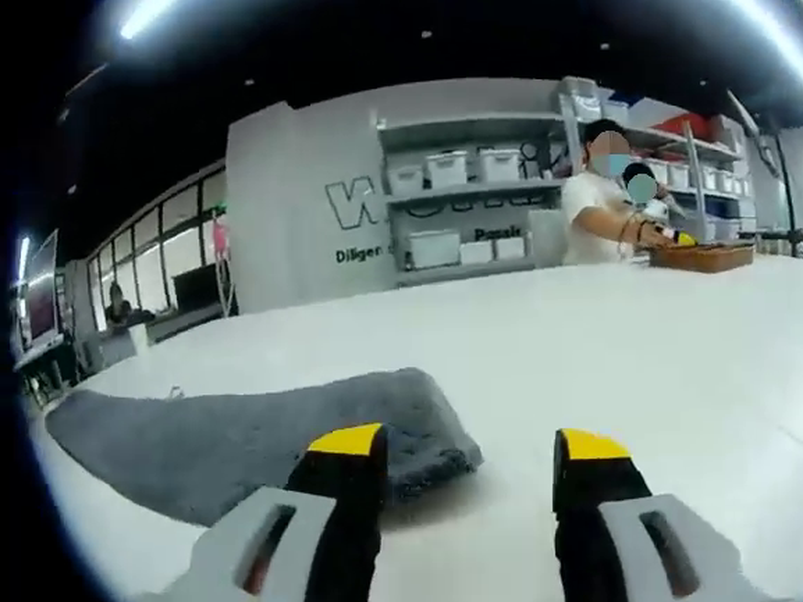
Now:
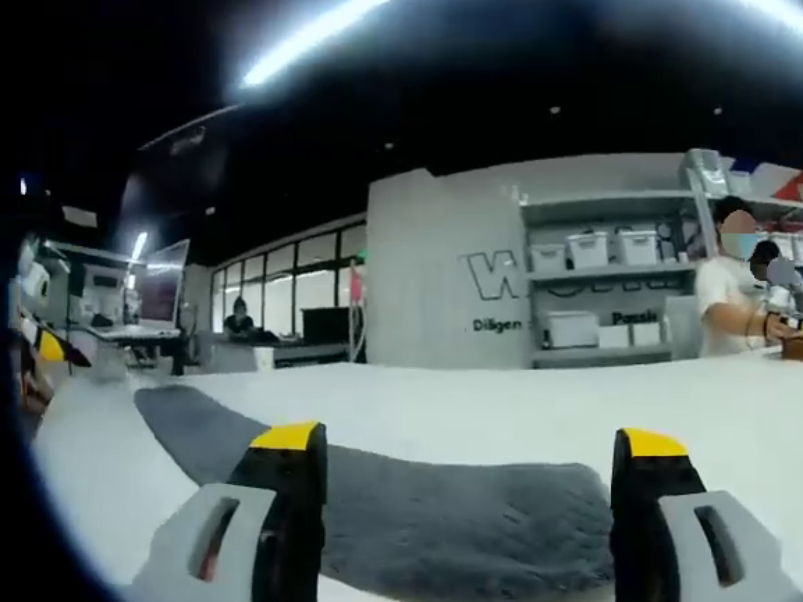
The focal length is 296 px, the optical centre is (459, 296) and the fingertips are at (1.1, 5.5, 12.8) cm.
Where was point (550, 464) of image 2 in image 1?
[384, 372]
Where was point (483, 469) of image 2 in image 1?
[319, 386]
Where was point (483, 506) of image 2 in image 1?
[316, 423]
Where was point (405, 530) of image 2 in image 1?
[245, 458]
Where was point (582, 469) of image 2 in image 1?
[414, 372]
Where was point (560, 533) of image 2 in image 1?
[388, 439]
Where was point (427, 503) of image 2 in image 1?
[266, 430]
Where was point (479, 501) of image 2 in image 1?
[313, 418]
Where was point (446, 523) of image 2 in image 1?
[281, 445]
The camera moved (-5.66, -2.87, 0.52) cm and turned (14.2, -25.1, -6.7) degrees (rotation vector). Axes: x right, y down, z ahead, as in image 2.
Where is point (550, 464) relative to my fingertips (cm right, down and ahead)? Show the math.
Match in image 1: (384, 372)
Lens distortion: too large to triangulate
Depth ≈ 24.8 cm
Right of the camera ≈ 8.9 cm
Down from the camera ≈ 16.6 cm
From the fingertips = (right, down, depth) - fingertips = (8.9, 16.6, 24.8) - (1.1, 5.5, 12.8) = (7.8, 11.1, 12.0) cm
Between the fingers? no
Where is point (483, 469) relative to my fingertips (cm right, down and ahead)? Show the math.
Match in image 1: (319, 386)
Lens distortion: too large to triangulate
Depth ≈ 25.4 cm
Right of the camera ≈ 2.4 cm
Down from the camera ≈ 17.0 cm
From the fingertips = (right, down, depth) - fingertips = (2.4, 17.0, 25.4) - (1.1, 5.5, 12.8) = (1.3, 11.5, 12.6) cm
Between the fingers? no
